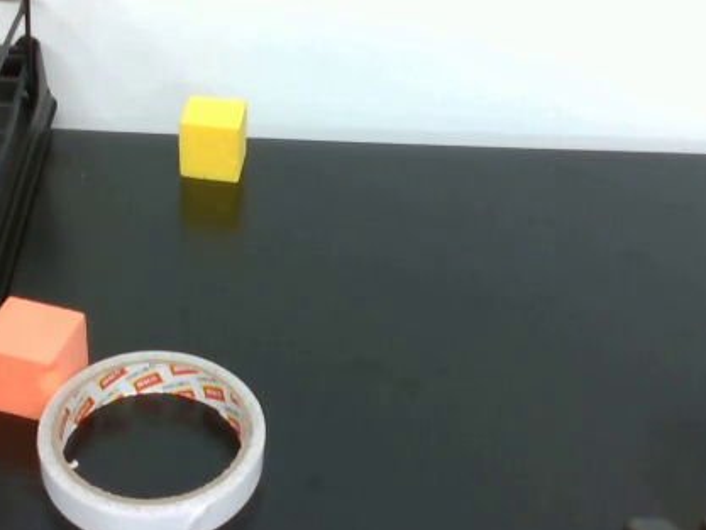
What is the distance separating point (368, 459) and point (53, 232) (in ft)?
0.727

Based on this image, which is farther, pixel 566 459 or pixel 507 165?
pixel 507 165

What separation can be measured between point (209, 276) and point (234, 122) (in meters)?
0.111

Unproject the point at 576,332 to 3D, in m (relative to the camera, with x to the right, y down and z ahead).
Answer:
(0.112, 0.034, 0.527)

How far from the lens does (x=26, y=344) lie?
0.428m

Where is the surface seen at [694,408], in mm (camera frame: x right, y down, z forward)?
(158, 67, 490)

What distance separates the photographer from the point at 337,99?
667 millimetres

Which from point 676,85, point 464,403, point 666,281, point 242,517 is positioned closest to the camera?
point 242,517

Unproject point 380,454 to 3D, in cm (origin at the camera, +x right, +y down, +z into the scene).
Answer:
(1.2, 8.2, 44.3)

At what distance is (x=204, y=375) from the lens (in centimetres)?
45.0

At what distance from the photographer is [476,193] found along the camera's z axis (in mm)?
617

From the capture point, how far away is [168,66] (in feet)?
2.118

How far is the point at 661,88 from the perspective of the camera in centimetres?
67.8

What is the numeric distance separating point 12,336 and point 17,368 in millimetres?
15

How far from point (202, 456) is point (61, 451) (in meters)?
0.060

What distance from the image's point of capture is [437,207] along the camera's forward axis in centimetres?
60.2

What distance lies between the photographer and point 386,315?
521 millimetres

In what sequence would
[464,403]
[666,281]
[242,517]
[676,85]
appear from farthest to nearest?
[676,85]
[666,281]
[464,403]
[242,517]

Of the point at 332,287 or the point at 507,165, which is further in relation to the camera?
the point at 507,165

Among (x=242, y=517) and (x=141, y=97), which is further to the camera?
(x=141, y=97)

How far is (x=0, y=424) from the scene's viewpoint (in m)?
0.434

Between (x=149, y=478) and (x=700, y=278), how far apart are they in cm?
32.3

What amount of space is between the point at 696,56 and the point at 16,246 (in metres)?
0.429
